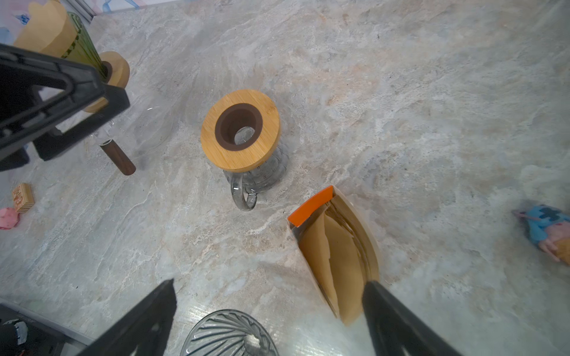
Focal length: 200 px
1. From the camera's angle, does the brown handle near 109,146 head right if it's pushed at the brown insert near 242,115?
yes
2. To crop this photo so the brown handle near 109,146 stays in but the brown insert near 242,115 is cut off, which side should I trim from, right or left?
right
